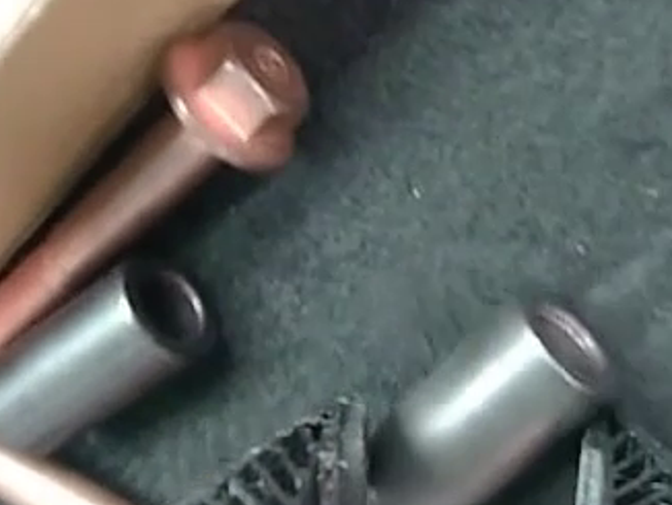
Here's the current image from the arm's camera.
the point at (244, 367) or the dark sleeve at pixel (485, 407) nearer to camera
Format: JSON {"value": "dark sleeve at pixel (485, 407)"}
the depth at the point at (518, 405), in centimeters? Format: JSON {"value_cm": 11.1}
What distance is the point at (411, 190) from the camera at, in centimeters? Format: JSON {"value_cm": 12.4}
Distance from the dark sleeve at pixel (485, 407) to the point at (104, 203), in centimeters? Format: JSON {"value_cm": 5.7}
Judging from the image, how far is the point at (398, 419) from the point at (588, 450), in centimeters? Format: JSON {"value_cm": 2.4}
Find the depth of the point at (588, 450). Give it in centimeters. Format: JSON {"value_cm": 11.5}
